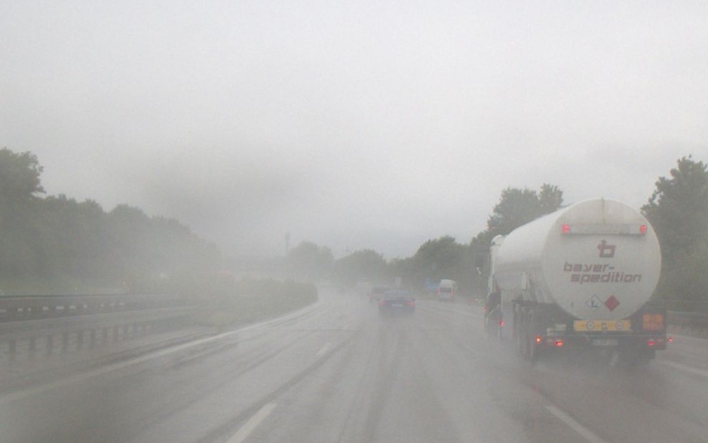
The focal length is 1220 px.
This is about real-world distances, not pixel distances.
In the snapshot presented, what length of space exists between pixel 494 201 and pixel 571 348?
305 centimetres

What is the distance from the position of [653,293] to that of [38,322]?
1278cm

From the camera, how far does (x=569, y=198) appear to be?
75.7ft

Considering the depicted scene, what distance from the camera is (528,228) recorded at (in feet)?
75.9

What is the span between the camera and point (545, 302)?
23.1 meters

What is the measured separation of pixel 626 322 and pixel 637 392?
129cm

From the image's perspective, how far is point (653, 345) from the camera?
22.8 meters

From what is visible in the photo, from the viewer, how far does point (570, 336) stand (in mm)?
22953

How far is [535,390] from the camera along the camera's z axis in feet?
75.2

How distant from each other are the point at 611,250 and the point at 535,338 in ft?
7.05

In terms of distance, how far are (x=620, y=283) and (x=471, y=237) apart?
9.76ft

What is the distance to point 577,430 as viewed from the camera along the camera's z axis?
22842 mm

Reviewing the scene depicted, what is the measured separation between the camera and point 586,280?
22956 mm

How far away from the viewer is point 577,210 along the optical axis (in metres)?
22.9

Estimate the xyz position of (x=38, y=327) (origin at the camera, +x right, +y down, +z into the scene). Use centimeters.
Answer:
(-657, 211, 2578)

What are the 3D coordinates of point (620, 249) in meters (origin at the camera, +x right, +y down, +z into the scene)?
(5.08, 0.49, 22.88)

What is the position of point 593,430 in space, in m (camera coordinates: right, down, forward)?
(4.57, 3.78, 22.80)

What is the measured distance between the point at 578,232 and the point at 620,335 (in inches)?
81.1
